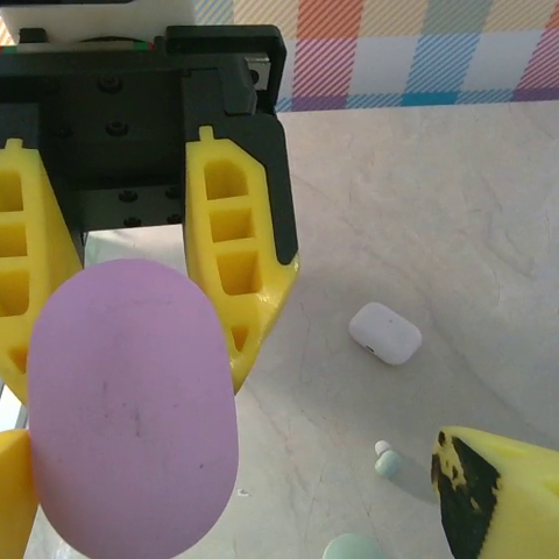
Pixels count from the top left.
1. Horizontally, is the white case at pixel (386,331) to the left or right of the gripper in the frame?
Right
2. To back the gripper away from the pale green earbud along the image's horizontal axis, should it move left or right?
Left
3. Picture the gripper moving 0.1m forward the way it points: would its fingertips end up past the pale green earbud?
No
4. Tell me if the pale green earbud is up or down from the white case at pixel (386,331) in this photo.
Down
